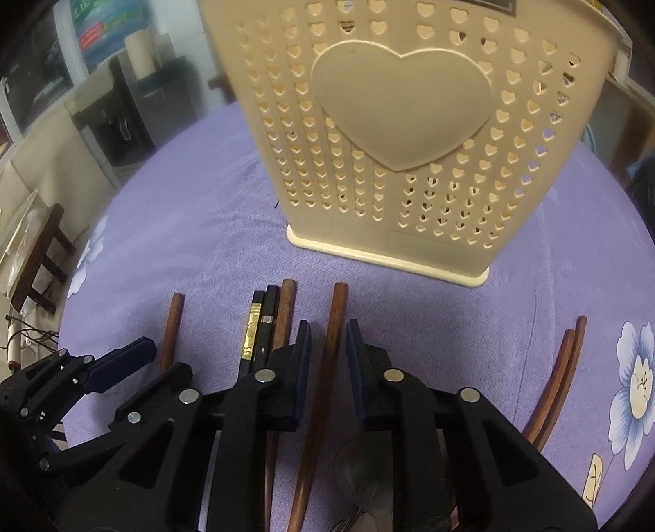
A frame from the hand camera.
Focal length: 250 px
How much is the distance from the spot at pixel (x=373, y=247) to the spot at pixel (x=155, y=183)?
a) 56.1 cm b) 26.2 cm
b
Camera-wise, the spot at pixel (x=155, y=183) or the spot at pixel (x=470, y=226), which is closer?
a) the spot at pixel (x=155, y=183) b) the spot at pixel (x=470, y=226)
b
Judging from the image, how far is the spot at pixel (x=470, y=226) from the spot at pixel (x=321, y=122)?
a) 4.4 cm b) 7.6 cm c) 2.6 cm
b
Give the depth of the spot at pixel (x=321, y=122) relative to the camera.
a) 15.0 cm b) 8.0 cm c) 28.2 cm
b
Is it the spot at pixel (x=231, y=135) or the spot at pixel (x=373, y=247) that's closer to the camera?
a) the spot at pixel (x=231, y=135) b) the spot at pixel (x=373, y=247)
b
